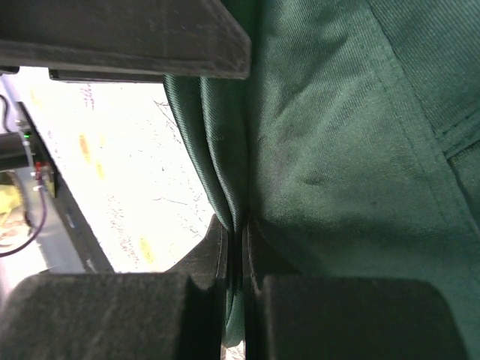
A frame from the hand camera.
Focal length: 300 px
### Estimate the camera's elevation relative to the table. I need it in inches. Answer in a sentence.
It's 4.1 in up.

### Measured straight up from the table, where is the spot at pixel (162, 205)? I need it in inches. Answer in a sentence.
Its height is 0.0 in.

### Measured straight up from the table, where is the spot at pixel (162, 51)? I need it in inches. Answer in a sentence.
Its height is 2.2 in.

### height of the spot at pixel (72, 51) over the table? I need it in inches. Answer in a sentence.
Its height is 3.0 in.

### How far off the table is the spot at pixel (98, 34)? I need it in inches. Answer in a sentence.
It's 2.7 in up.

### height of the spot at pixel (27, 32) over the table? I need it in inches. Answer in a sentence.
Its height is 3.3 in.

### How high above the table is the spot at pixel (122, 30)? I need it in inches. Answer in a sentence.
Its height is 2.5 in.

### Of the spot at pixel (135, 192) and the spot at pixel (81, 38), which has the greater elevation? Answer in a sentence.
The spot at pixel (81, 38) is higher.

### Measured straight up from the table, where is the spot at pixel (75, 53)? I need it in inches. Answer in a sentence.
It's 3.0 in up.

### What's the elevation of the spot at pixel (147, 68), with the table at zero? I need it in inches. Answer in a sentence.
Its height is 2.4 in.

